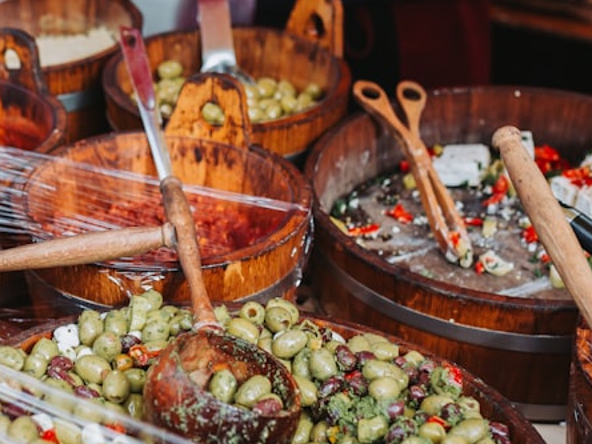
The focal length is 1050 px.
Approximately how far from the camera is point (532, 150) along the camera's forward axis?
8.84 feet

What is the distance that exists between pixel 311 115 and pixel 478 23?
137cm

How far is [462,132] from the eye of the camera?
2805 millimetres

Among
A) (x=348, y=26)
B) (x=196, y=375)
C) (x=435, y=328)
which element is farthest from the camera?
(x=348, y=26)

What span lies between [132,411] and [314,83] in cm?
140

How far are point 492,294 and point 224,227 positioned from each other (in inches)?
22.0

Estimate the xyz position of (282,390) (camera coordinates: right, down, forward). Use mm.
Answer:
(-22, 248, 1571)

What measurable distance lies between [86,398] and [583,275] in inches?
29.5

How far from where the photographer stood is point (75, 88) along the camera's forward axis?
2661mm

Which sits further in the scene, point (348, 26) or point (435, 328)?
point (348, 26)

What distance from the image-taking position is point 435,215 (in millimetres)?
2347

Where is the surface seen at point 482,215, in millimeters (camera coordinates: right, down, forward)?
(426, -16, 2528)

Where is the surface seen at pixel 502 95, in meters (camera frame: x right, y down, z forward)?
(0.52, -0.33, 2.80)

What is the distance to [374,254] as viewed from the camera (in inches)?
83.5

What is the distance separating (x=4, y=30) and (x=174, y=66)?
515 mm

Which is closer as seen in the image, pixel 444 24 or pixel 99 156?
pixel 99 156

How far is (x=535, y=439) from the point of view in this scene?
1.59m

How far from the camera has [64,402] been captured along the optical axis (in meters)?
1.52

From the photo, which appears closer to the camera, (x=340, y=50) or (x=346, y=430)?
(x=346, y=430)

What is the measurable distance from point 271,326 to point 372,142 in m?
0.93

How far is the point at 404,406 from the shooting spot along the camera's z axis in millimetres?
1663

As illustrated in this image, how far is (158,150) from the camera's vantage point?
2.17m

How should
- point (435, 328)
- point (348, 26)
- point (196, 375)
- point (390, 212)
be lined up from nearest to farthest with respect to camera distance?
point (196, 375) < point (435, 328) < point (390, 212) < point (348, 26)
